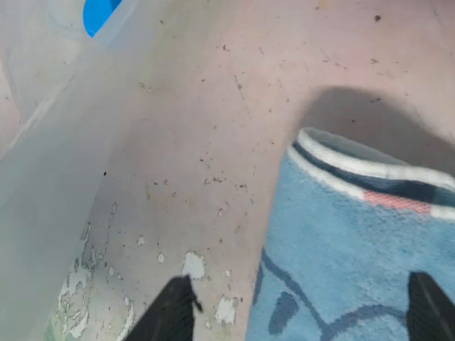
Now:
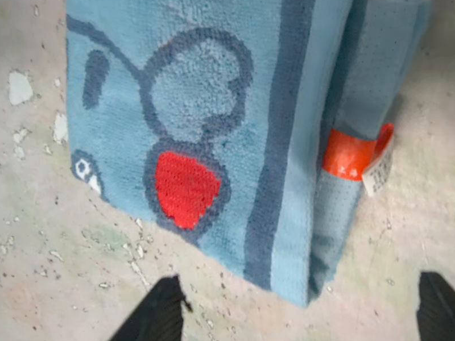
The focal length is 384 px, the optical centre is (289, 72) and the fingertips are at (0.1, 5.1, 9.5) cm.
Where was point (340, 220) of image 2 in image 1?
out of view
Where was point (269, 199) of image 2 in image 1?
out of view
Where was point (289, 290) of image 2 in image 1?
out of view
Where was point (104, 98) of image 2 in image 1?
[287, 330]
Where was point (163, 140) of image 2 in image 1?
out of view
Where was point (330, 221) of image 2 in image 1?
out of view
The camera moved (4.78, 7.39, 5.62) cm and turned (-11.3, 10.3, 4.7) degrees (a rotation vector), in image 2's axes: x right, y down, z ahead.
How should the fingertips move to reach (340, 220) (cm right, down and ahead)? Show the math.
Match in image 1: out of view, so can't triangulate
Depth by eye ≈ 14.0 cm
Right of the camera ≈ 1.9 cm
Down from the camera ≈ 5.0 cm
Offset = (right, down, depth) - fingertips = (1.9, 5.0, 14.0) - (0.1, 5.1, 9.5) = (1.8, -0.1, 4.5) cm
Between the fingers? no
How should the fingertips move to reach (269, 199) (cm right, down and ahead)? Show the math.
Match in image 1: out of view, so can't triangulate
Depth by eye ≈ 13.3 cm
Right of the camera ≈ -0.7 cm
Down from the camera ≈ 4.1 cm
Offset = (right, down, depth) - fingertips = (-0.7, 4.1, 13.3) - (0.1, 5.1, 9.5) = (-0.8, -1.0, 3.8) cm
Between the fingers? no
